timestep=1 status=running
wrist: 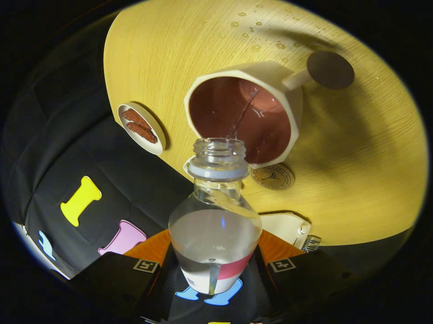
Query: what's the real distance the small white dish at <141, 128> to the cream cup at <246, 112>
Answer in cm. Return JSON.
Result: {"result_cm": 32.8}
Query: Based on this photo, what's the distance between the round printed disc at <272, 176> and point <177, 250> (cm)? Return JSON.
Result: {"result_cm": 24.7}
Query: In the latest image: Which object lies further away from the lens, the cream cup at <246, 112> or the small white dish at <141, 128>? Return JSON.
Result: {"result": "small white dish"}
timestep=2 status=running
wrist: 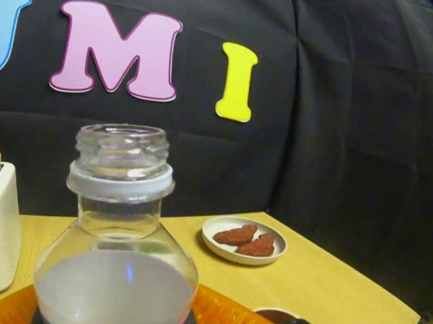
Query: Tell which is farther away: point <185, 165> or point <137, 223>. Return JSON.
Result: {"result": "point <185, 165>"}
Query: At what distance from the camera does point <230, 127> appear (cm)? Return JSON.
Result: {"result_cm": 89.4}
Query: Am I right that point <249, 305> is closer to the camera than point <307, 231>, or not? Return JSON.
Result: {"result": true}
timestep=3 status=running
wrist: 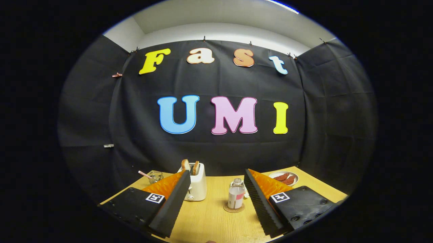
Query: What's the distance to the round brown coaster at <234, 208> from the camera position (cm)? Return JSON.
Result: {"result_cm": 31.4}
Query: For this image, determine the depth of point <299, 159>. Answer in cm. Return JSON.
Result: {"result_cm": 86.6}
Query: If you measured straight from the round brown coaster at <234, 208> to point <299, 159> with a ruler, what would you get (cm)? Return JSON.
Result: {"result_cm": 98.4}
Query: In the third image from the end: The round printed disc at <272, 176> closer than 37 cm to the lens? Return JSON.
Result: {"result": true}
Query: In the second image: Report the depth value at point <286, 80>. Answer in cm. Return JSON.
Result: {"result_cm": 108.0}
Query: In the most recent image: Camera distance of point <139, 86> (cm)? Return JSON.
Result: {"result_cm": 72.3}
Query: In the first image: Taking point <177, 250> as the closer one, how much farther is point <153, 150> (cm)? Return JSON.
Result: {"result_cm": 37.6}
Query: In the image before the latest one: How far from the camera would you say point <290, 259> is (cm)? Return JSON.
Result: {"result_cm": 54.1}
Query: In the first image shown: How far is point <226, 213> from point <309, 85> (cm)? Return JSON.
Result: {"result_cm": 18.5}
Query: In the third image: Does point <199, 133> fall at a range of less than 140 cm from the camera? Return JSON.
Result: {"result": true}
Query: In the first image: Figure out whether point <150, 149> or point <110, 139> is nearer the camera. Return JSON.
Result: {"result": "point <150, 149>"}
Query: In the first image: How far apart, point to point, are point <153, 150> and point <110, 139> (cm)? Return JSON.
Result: {"result_cm": 42.9}
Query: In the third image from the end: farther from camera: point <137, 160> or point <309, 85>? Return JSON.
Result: {"result": "point <137, 160>"}
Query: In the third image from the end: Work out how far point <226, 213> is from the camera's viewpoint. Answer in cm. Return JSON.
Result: {"result_cm": 8.2}
